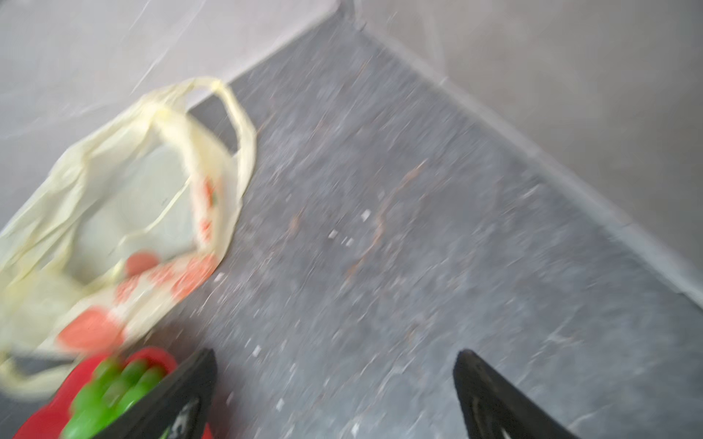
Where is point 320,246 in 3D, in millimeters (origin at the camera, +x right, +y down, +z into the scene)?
(-19, 31, 309)

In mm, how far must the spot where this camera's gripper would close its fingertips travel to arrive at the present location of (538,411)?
62

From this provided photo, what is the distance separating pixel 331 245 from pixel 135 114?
29.9 cm

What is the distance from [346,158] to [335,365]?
24.3 cm

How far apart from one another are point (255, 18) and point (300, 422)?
0.59 m

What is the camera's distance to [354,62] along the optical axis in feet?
1.38

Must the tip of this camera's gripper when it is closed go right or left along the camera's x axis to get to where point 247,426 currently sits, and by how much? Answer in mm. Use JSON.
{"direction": "left", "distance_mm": 89}

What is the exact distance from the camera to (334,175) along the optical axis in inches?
13.55

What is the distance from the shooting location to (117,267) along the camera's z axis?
0.37 m

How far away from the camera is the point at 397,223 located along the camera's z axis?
297mm

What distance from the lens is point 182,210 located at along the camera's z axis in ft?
1.27

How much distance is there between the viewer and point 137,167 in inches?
17.70

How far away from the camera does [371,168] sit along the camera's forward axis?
33.4 centimetres

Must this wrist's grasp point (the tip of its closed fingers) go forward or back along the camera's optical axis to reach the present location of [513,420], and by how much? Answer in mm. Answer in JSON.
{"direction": "back", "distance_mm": 31}

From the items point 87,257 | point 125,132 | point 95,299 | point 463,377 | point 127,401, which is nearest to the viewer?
point 463,377

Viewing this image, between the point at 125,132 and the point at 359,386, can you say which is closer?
the point at 359,386

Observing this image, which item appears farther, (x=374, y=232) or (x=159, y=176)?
(x=159, y=176)

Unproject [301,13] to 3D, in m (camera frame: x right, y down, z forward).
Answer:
(-0.069, -0.385, 0.490)

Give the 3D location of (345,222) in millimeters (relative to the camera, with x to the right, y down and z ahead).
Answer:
(12, 4, 313)

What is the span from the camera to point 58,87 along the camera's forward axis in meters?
0.39

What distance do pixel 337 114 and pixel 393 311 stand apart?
11.11 inches

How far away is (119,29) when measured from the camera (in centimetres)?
37.9

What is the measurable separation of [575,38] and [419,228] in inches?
9.17

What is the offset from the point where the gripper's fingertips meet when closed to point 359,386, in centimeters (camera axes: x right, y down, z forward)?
(2.5, 10.3, 14.8)

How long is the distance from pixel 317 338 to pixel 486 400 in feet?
0.71

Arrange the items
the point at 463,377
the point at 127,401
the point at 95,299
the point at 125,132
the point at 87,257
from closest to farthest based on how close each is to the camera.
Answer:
the point at 463,377 < the point at 127,401 < the point at 95,299 < the point at 125,132 < the point at 87,257

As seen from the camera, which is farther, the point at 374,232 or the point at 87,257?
the point at 87,257
